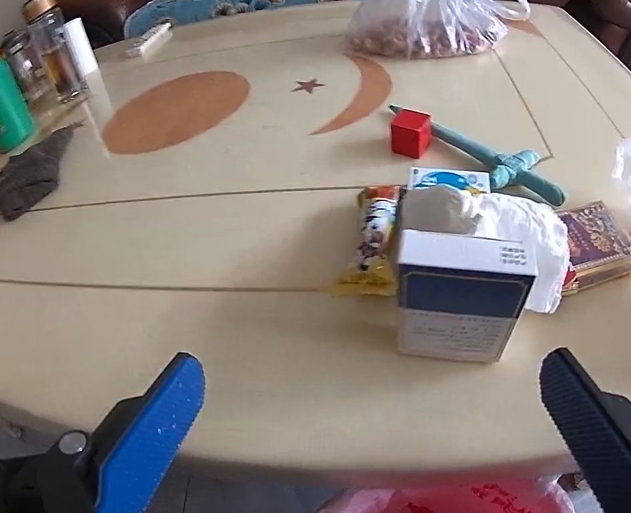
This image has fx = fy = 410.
By my estimate, the teal toy at <502, 156> is 30.9 centimeters from the camera.
In camera coordinates, the red printed box at <599, 241> has a depth of 23.3 centimeters.
The depth of the cream table at <240, 279> is 29.1 centimeters.
Relative to the camera, the yellow snack wrapper at <374, 241> sits at a depth of 24.9 centimeters.
